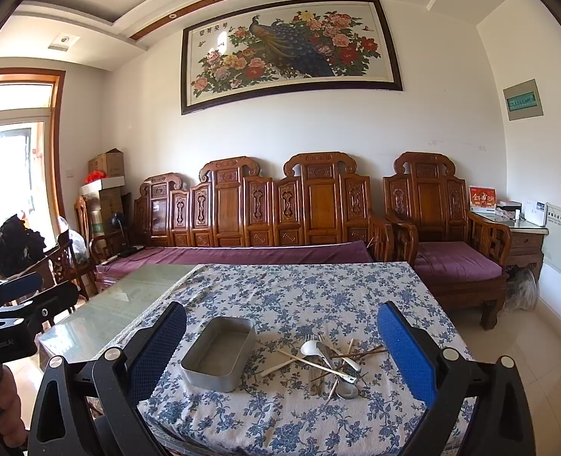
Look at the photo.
The spot at pixel (264, 119): how much farther than the metal spoon at (347, 390)? Reply in plain English.
About 1318 mm further away.
Order the spot at pixel (478, 192) and the fork at (349, 361) by distance to the camera: which is closest? Reply in plain English.
The fork at (349, 361) is nearer the lens.
Is the separation between the spot at pixel (125, 153) and the camera under 4400 mm?
yes
how about the spot at pixel (413, 232), is it farther than 600 mm from the camera
yes
Give me the depth of the spot at pixel (231, 347). Reply in plain English.
About 538 mm from the camera.
If I'm looking through this camera, how far away is the spot at pixel (178, 65)? Reply in plain English.
Around 1686 mm.
Find the depth of the spot at pixel (413, 408). Reply in plain English.
Maybe 289 mm.
how far apart the spot at pixel (413, 232) and the fork at (349, 361)
Reply in plain English.
Best guess: 800 mm.
